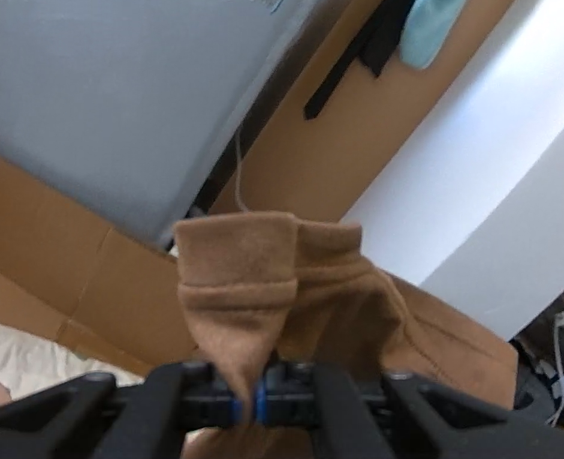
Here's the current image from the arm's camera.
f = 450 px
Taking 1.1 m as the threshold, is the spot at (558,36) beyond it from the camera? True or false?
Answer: False.
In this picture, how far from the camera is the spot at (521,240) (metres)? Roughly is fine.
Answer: Approx. 0.55 m.
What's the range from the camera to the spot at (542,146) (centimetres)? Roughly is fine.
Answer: Approx. 47 cm.
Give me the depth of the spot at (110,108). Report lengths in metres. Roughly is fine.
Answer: Approx. 0.53 m.
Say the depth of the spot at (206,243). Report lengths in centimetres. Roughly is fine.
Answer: Approx. 12 cm.
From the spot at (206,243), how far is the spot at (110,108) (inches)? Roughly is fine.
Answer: Approx. 19 in.
